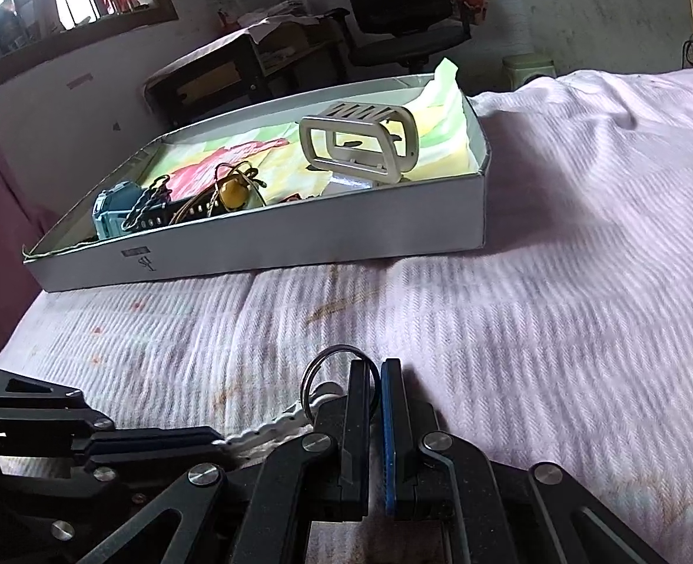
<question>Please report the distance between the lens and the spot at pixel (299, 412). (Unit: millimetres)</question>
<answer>114 mm.</answer>
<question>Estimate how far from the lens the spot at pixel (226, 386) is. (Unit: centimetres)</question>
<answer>12.9 cm.</answer>
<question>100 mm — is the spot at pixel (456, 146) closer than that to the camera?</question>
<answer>Nope.</answer>
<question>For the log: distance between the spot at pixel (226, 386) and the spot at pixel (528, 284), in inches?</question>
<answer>4.9 in.</answer>
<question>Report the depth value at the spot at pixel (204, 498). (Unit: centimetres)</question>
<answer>6.0 cm.</answer>
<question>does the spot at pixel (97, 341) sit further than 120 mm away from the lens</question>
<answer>Yep.</answer>
